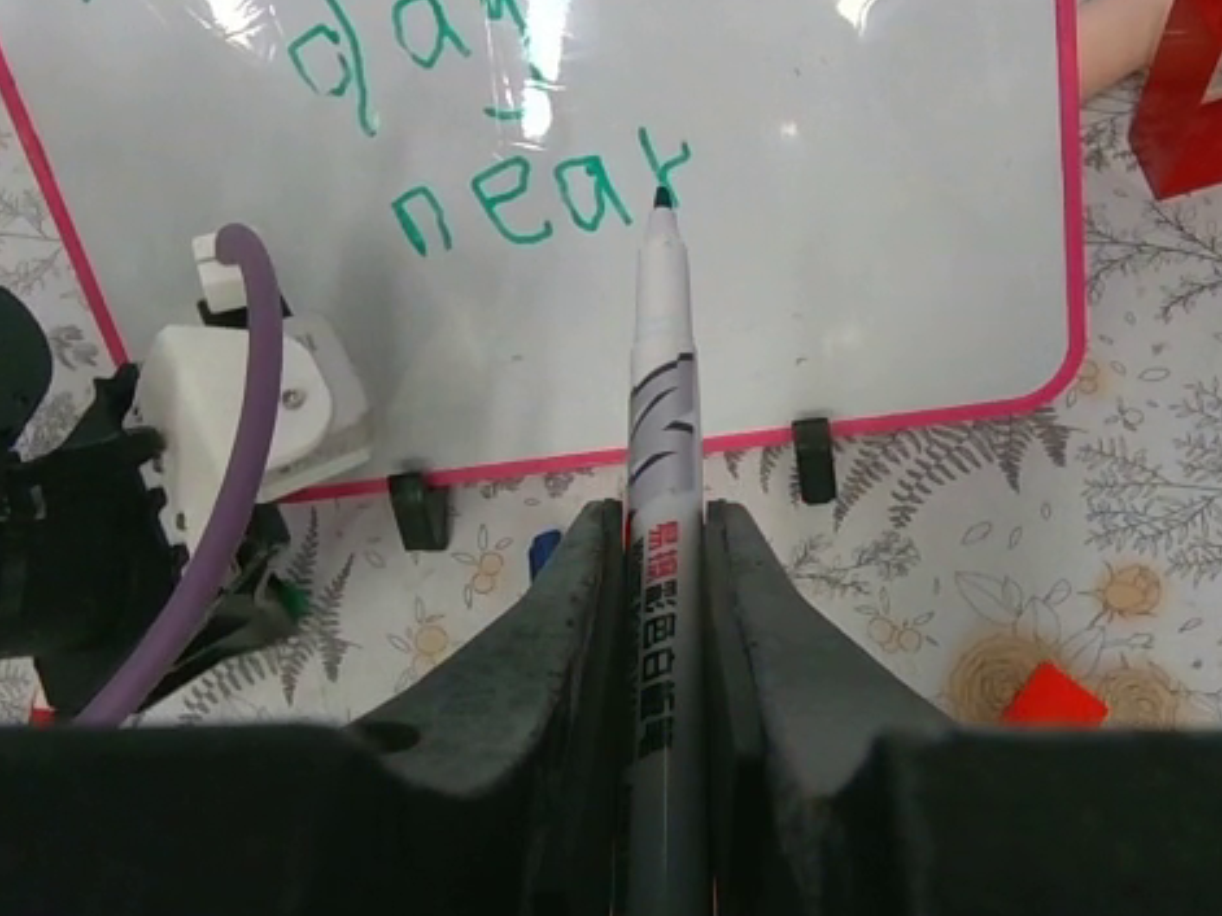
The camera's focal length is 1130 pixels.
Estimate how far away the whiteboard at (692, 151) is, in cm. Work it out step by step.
True span ≈ 35.2 cm
Edges: (27, 151), (1075, 151)
Apparent span = 1075 − 27 = 1048 px
Depth = focal length × true span ÷ apparent span = 1130 × 35.2 ÷ 1048 = 38.0 cm
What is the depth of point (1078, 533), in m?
0.402
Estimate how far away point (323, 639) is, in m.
0.438
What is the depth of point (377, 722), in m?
0.080
